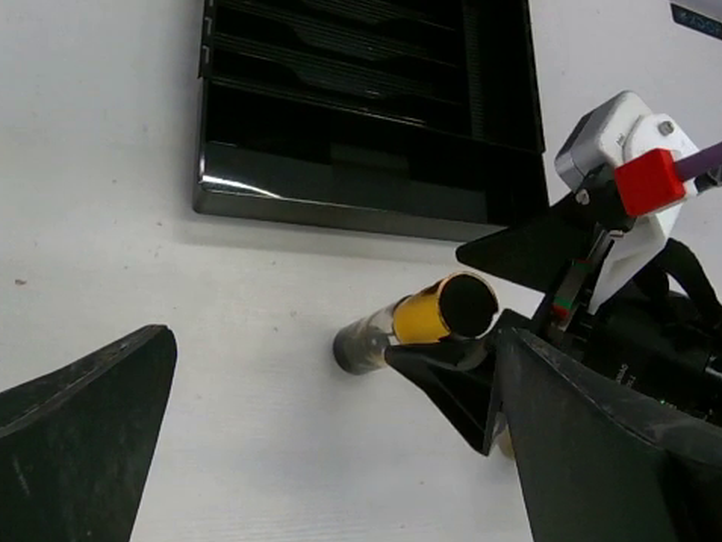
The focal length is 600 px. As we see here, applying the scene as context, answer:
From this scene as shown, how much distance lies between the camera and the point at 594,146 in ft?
0.71

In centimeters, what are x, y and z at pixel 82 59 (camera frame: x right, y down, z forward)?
(-22.4, -17.0, 47.3)

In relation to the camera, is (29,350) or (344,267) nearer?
(29,350)

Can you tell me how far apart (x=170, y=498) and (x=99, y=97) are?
0.31 metres

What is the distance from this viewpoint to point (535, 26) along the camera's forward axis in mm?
697

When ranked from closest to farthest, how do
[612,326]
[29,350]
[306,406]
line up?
[612,326], [29,350], [306,406]

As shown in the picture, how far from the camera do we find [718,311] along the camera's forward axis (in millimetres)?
255

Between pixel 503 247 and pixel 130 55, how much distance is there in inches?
13.66

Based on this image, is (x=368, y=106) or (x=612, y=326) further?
(x=368, y=106)

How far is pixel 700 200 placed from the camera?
28.85 inches

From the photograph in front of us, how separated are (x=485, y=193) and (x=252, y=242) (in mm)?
244

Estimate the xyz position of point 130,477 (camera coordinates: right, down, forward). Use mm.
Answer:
(-48, 43, 124)

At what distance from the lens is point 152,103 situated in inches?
19.14

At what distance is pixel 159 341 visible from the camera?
14.1 cm

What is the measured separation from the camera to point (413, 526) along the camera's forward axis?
0.48m

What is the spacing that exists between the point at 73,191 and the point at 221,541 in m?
0.28

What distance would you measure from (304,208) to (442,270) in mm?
154

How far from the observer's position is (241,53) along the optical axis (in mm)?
493

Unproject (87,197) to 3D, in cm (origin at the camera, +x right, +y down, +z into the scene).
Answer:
(-20.8, -5.6, 44.7)

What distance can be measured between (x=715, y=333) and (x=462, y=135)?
339mm

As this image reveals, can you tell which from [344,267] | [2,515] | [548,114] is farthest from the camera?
[548,114]

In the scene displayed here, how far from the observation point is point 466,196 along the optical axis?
585 mm

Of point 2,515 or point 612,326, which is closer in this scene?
point 2,515
